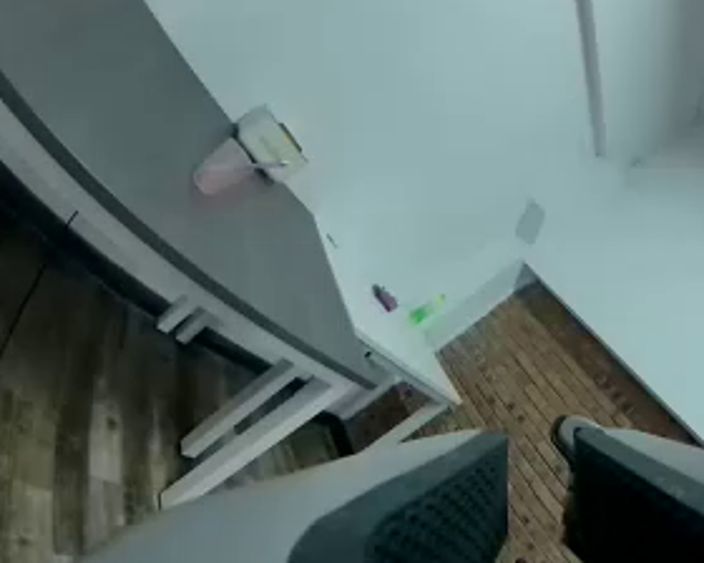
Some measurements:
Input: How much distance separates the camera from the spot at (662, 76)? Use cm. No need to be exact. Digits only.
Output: 120
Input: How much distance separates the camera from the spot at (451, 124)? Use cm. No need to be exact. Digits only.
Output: 128
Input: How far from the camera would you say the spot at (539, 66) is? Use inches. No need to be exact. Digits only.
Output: 46
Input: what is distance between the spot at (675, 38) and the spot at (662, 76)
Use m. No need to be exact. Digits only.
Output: 0.20
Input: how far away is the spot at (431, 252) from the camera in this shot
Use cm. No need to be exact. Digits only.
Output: 166
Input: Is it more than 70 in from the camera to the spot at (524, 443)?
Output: no
